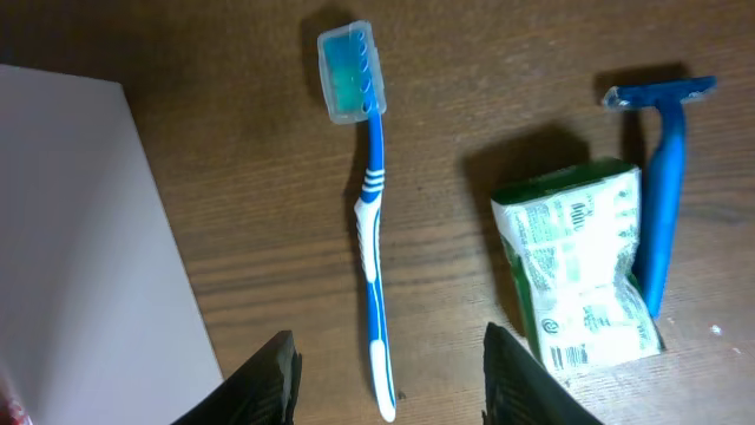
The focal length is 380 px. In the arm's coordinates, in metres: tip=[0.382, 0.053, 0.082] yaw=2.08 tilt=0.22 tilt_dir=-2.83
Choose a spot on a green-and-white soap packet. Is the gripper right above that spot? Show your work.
Green-and-white soap packet: at (578, 278)
Where the gripper would land: (367, 250)
Gap right in the picture ≈ 0.088 m
Gap up in the picture ≈ -0.005 m
Picture right, in the arm's axes = (cos(yaw), sin(yaw)) = (cos(2.08), sin(2.08)) = (-0.487, 0.873)
Picture up, in the arm's axes = (-sin(yaw), cos(yaw)) = (-0.873, -0.487)
Move = gap right × picture right + gap up × picture up = 0.088 × (-0.487, 0.873) + (-0.005) × (-0.873, -0.487) = (-0.038, 0.079) m
New position = tip + move = (0.382, 0.053) + (-0.038, 0.079) = (0.344, 0.132) m
Length of the move = √((-0.038)² + 0.079²) = 0.088 m
Lined up (within 0.02 m)? 0.088 ≥ 0.02, so no
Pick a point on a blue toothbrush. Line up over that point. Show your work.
Blue toothbrush: at (372, 224)
Where the gripper would land: (367, 250)
Gap right in the picture ≈ 0.002 m
Gap up in the picture ≈ 0.012 m
Picture right, in the arm's axes = (cos(yaw), sin(yaw)) = (cos(2.08), sin(2.08)) = (-0.487, 0.873)
Picture up, in the arm's axes = (-sin(yaw), cos(yaw)) = (-0.873, -0.487)
Move = gap right × picture right + gap up × picture up = 0.002 × (-0.487, 0.873) + 0.012 × (-0.873, -0.487) = (-0.011, -0.004) m
New position = tip + move = (0.382, 0.053) + (-0.011, -0.004) = (0.371, 0.049) m
Length of the move = √((-0.011)² + (-0.004)²) = 0.012 m
Lined up before moving (within 0.02 m)? 0.012 < 0.02, so yes
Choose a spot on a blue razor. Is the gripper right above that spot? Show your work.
Blue razor: at (660, 201)
Where the gripper would land: (367, 250)
Gap right in the picture ≈ 0.130 m
Gap up in the picture ≈ 0.025 m
Picture right, in the arm's axes = (cos(yaw), sin(yaw)) = (cos(2.08), sin(2.08)) = (-0.487, 0.873)
Picture up, in the arm's axes = (-sin(yaw), cos(yaw)) = (-0.873, -0.487)
Move = gap right × picture right + gap up × picture up = 0.130 × (-0.487, 0.873) + 0.025 × (-0.873, -0.487) = (-0.085, 0.101) m
New position = tip + move = (0.382, 0.053) + (-0.085, 0.101) = (0.297, 0.154) m
Length of the move = √((-0.085)² + 0.101²) = 0.132 m
Lined up (within 0.02 m)? 0.132 ≥ 0.02, so no
